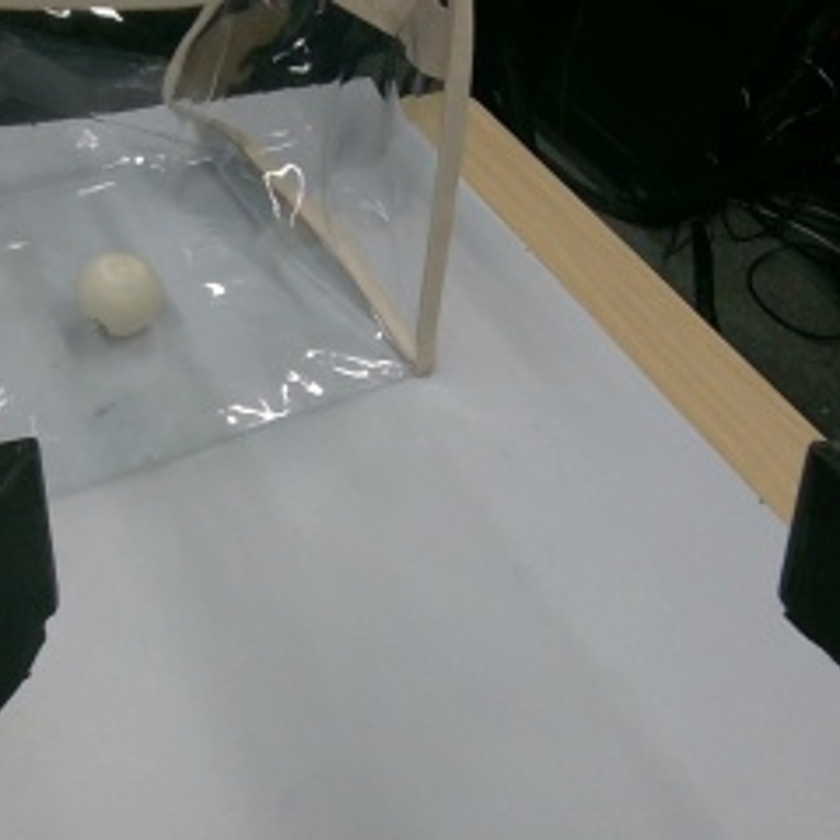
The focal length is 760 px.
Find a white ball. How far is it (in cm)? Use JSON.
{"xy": [120, 278], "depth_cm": 38.3}
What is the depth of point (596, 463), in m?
0.381
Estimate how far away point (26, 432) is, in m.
0.337
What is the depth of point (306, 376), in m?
0.384
